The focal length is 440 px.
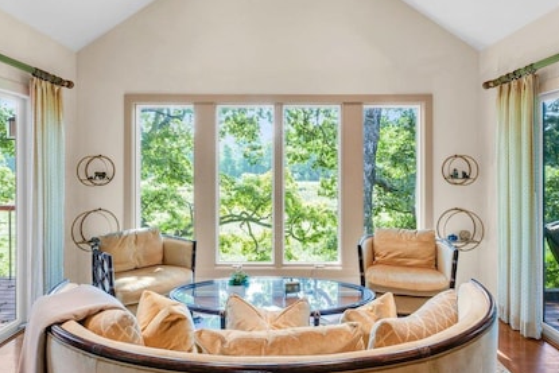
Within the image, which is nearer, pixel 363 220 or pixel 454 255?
pixel 454 255

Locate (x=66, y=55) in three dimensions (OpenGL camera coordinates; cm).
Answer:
(-226, 139, -457)

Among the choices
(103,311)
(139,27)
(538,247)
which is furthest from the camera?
(139,27)

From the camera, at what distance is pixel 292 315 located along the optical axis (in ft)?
6.49

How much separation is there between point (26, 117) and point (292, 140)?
267 cm

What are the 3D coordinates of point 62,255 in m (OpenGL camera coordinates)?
(-2.12, -0.66, -4.32)

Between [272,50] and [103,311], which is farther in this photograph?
[272,50]

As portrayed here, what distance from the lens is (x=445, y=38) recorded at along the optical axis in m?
4.85

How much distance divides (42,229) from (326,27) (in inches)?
138

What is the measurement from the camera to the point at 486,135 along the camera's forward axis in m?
4.75

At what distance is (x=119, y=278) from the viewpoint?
3.99 metres

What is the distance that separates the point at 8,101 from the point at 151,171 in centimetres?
162

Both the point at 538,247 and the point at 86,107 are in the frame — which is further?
the point at 86,107

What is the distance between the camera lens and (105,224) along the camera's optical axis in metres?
4.88

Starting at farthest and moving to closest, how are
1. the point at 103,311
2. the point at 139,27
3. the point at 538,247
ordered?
the point at 139,27, the point at 538,247, the point at 103,311

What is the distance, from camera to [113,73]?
479 centimetres

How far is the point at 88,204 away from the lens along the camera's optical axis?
4854 millimetres

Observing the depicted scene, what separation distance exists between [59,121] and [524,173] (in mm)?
4257

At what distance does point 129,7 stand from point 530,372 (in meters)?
4.82

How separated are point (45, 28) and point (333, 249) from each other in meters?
3.71

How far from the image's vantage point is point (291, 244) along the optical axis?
508 centimetres

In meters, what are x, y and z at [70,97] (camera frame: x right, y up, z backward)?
(-2.26, 0.96, -4.68)

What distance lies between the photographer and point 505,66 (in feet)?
14.2
